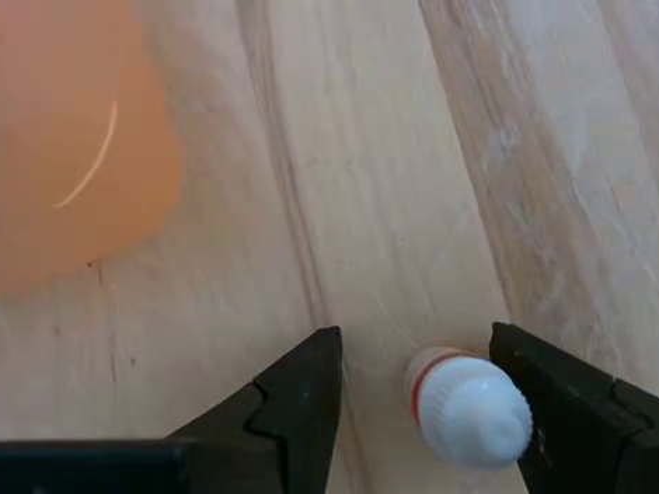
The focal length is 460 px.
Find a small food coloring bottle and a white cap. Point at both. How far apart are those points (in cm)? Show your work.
Small food coloring bottle: pixel (467, 409), depth ≈ 7.0 cm
White cap: pixel (492, 420), depth ≈ 6.9 cm
Difference across the image ≈ 0.4 cm
Depth difference = 7.0 − 6.9 = 0.1 cm
Straight-line distance = √(difference across the image² + depth difference²) = √(0.4² + 0.1²) = 0.4 cm
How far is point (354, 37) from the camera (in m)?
0.108
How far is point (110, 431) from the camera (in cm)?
9.9
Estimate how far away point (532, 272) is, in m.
0.106
